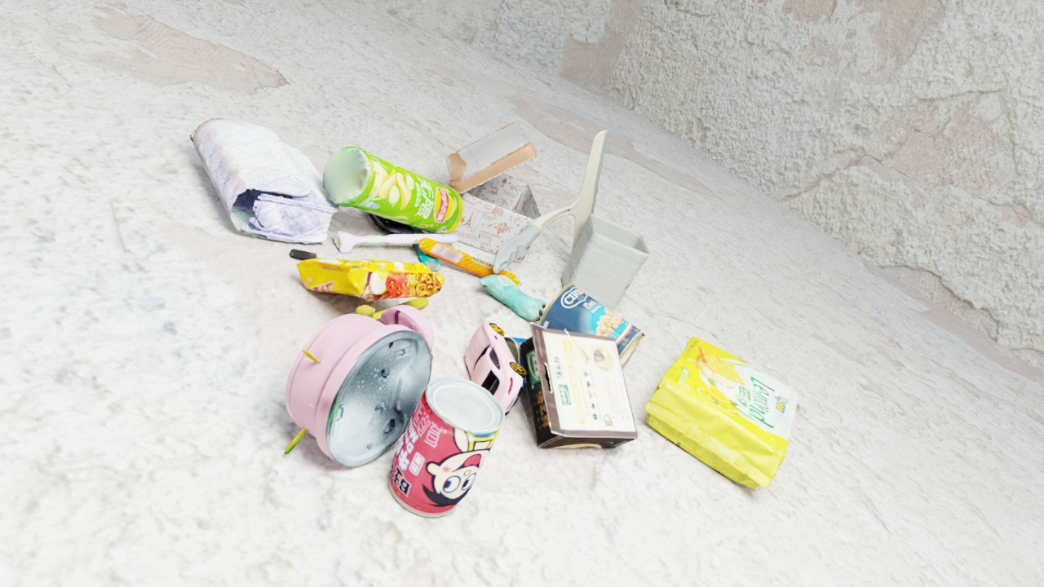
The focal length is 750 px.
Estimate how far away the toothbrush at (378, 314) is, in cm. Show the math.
Edges: (355, 312), (428, 303)
Physical size across the line of sight: about 7.8 cm
Size in pixels = sqrt((428 - 355)^2 + (312 - 303)^2) = 74 px
Depth = focal length * physical size / size in pixels = 750 * 7.8 / 74 = 79.1 cm
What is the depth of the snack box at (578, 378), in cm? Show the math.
Edges: (578, 332), (578, 448)
Physical size across the line of sight: about 11.7 cm
Size in pixels = 448 - 332 = 116 px
Depth = focal length * physical size / size in pixels = 750 * 11.7 / 116 = 75.6 cm
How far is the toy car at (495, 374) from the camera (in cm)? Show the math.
Edges: (471, 337), (523, 387)
Physical size across the line of sight: about 7.4 cm
Size in pixels = sqrt((523 - 471)^2 + (387 - 337)^2) = 72 px
Depth = focal length * physical size / size in pixels = 750 * 7.4 / 72 = 77.1 cm
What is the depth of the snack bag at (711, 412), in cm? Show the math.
Edges: (659, 380), (785, 455)
Physical size across the line of sight: about 17.9 cm
Size in pixels = sqrt((785 - 659)^2 + (455 - 380)^2) = 147 px
Depth = focal length * physical size / size in pixels = 750 * 17.9 / 147 = 91.3 cm
